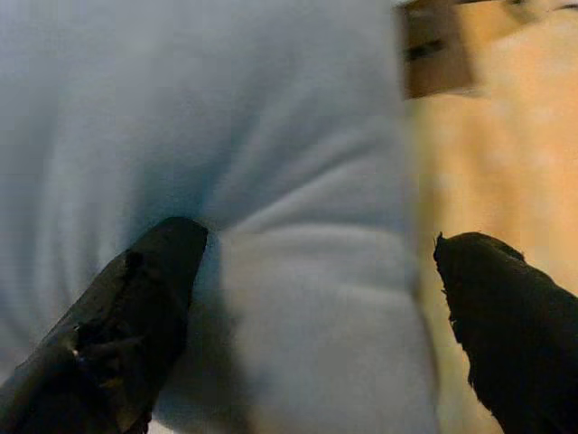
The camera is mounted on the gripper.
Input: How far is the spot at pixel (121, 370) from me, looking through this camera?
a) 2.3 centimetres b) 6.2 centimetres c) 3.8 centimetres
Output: b) 6.2 centimetres
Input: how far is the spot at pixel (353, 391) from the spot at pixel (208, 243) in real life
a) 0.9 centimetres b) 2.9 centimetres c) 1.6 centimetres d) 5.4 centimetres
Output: d) 5.4 centimetres
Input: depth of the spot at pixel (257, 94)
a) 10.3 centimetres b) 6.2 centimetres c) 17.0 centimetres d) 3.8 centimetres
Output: a) 10.3 centimetres
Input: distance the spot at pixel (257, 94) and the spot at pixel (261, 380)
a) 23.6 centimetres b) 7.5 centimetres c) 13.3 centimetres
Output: b) 7.5 centimetres
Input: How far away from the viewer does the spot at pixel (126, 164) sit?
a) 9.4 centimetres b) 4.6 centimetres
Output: a) 9.4 centimetres
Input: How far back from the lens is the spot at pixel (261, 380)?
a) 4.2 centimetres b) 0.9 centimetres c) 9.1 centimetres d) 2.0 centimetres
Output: c) 9.1 centimetres
